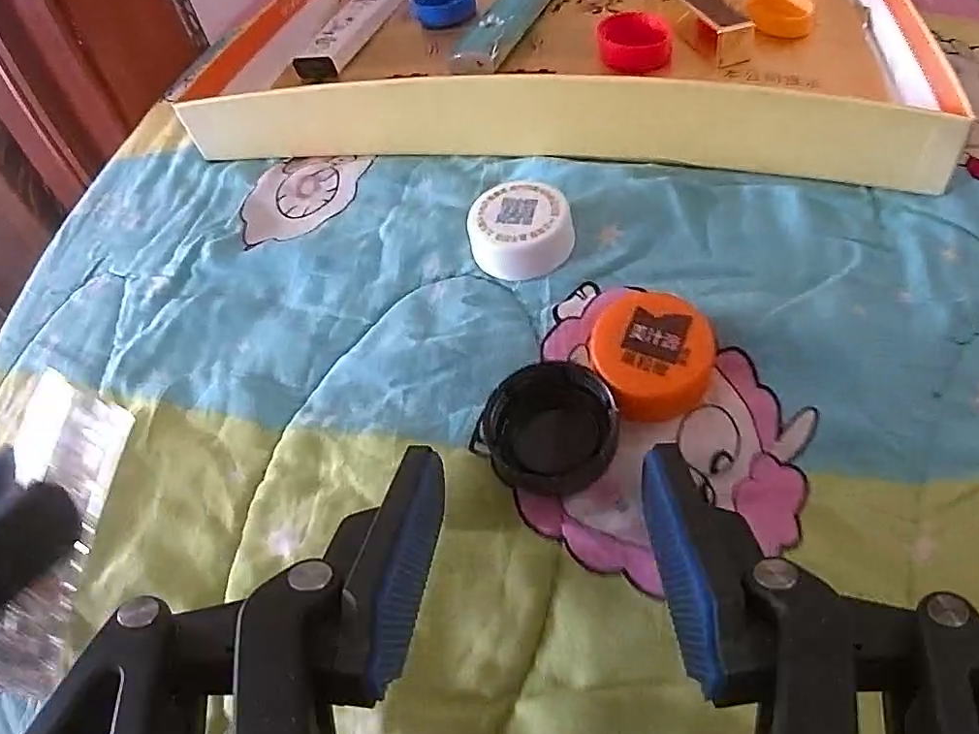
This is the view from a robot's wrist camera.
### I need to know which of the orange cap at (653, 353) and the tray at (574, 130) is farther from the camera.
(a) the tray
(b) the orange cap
a

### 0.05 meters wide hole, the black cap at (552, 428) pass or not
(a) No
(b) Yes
b

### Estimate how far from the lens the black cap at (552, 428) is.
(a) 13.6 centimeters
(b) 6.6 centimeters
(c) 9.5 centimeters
a

